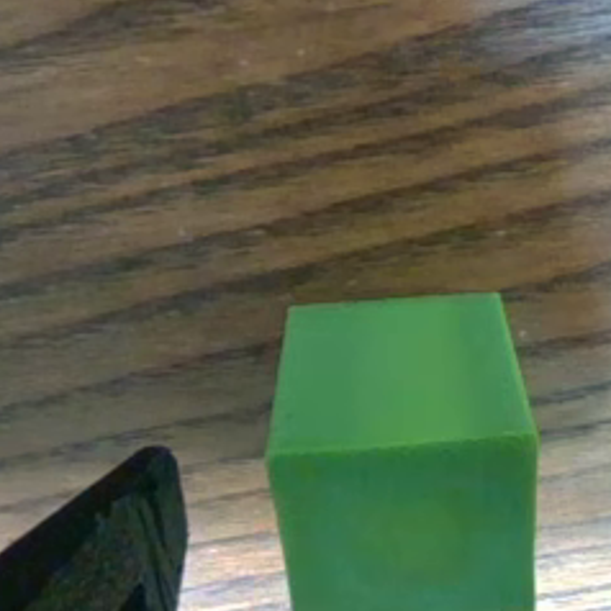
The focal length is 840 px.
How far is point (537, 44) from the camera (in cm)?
8.9
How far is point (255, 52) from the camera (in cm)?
8.8
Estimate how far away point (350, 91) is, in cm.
9.0
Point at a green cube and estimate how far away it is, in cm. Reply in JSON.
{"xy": [399, 458], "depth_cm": 8.0}
